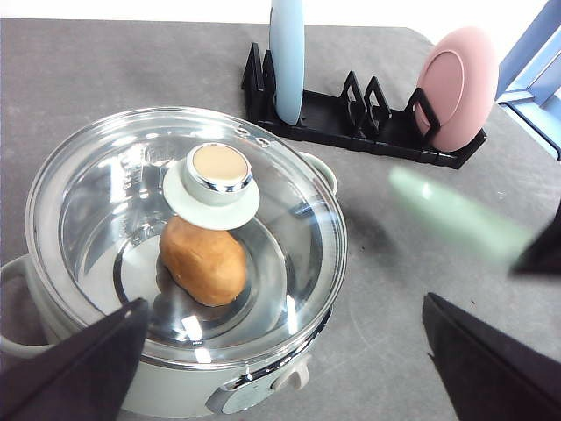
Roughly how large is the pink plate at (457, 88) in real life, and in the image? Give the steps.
True size ≈ 17.3 cm
Opposite edges: (448, 34), (472, 139)
Size in pixels = √((472 - 448)² + (139 - 34)²) = 108 px
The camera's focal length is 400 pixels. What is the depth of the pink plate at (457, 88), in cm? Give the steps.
Distance from the camera = focal length × true size / size in pixels = 400 × 17.3 / 108 = 64.1 cm
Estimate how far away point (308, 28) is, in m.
0.909
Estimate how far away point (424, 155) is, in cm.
70.8
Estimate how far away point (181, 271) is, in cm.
34.8
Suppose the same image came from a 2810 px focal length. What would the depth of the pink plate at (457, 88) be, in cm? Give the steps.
Distance from the camera = focal length × true size / size in pixels = 2810 × 17.3 / 108 = 450.1 cm
